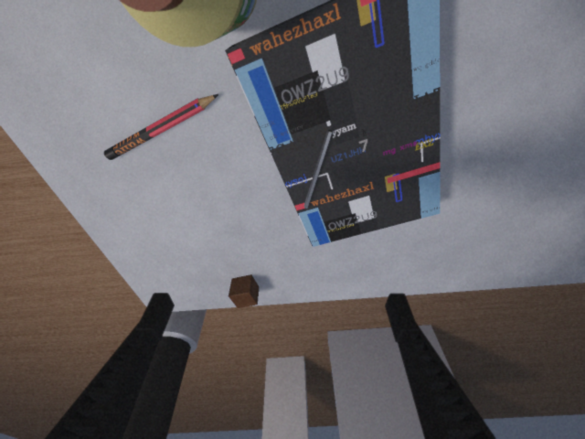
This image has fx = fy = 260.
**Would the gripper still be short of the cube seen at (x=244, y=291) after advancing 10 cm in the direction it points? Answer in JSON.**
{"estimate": true}

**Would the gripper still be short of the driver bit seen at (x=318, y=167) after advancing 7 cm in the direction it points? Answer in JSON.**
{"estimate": true}

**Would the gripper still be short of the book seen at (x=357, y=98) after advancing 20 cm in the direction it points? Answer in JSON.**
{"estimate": false}

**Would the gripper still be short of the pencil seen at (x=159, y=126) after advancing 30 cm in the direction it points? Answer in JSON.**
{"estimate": false}

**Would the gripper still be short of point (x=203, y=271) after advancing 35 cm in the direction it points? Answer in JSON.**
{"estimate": false}

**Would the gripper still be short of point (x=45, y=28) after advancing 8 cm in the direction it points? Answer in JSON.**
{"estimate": true}

